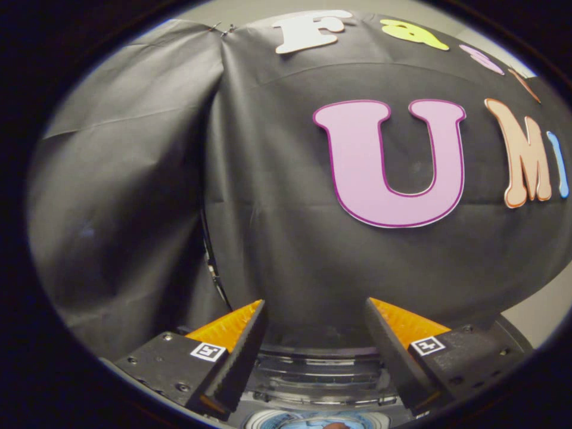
Checking the spot at pixel column 361, row 202 against the spot at pixel column 314, row 317, the farther from the camera turns out to be the spot at pixel column 314, row 317.
The image puts the spot at pixel column 389, row 261 at a depth of 337 mm.
The camera sees the spot at pixel column 176, row 177 at a depth of 326 mm.
